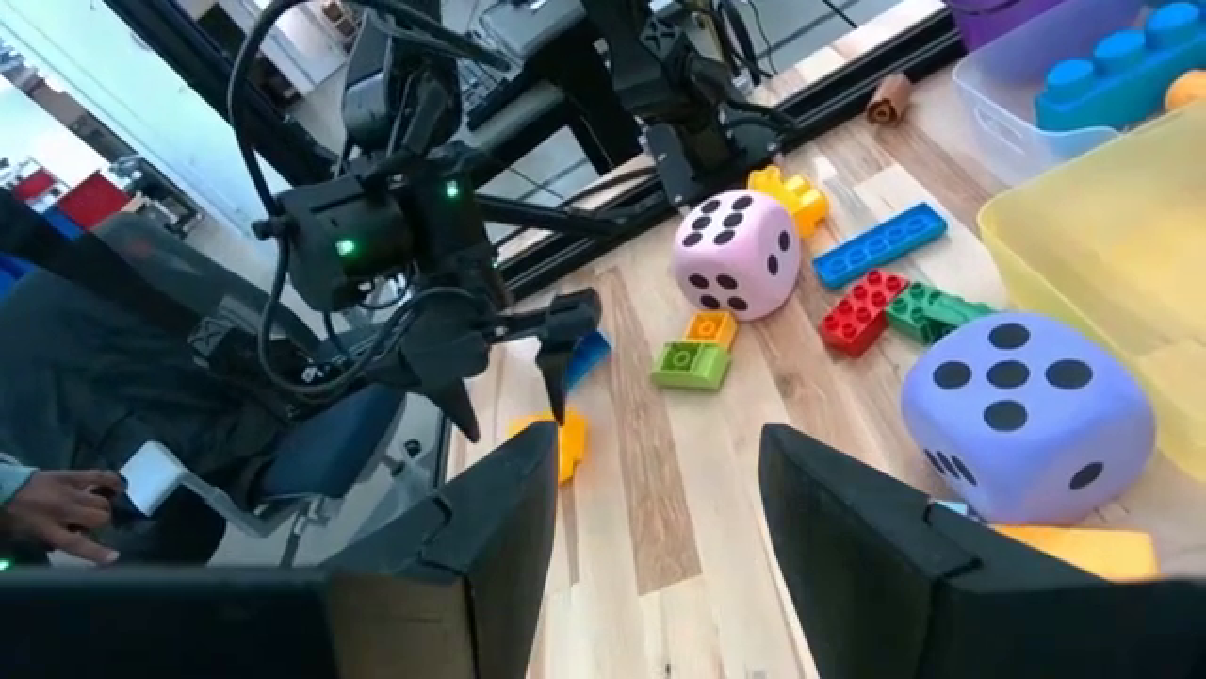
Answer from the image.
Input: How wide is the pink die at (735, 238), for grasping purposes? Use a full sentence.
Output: In reality, the pink die at (735, 238) is 10.3 cm wide.
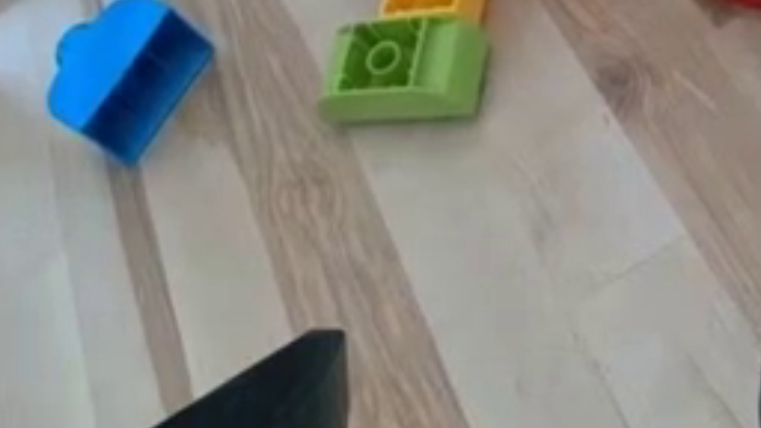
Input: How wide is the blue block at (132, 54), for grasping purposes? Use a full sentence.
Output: In reality, the blue block at (132, 54) is 5.4 cm wide.
